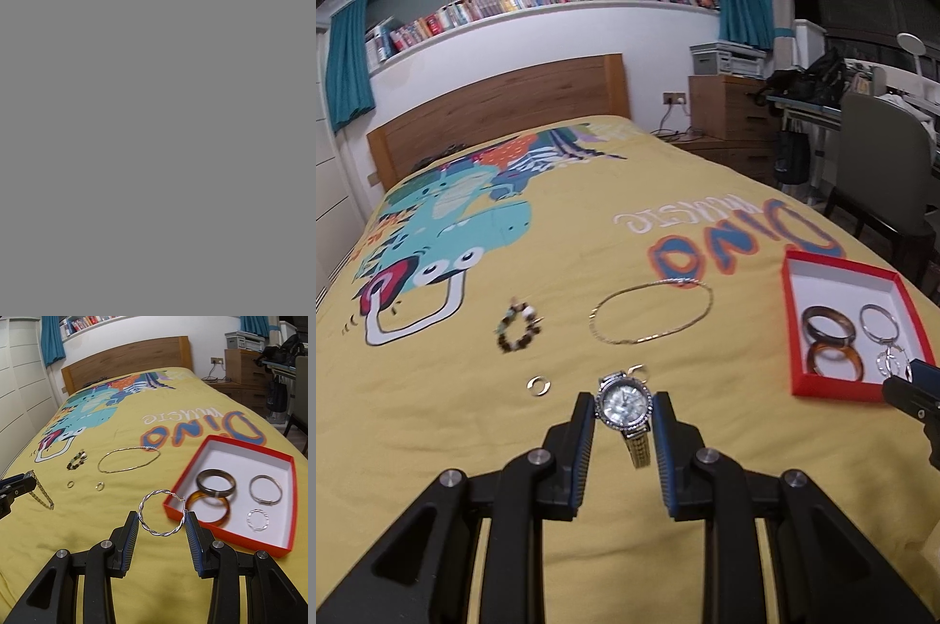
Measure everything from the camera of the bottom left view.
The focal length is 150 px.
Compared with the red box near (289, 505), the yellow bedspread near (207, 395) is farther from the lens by 52.7 centimeters.
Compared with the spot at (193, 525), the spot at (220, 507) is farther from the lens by 13.3 centimeters.
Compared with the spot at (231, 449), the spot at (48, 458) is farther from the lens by 18.7 centimeters.
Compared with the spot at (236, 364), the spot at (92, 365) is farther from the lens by 20.6 centimeters.
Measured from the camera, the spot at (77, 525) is 25.2 centimeters away.
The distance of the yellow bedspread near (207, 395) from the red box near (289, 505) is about 70.1 centimeters.
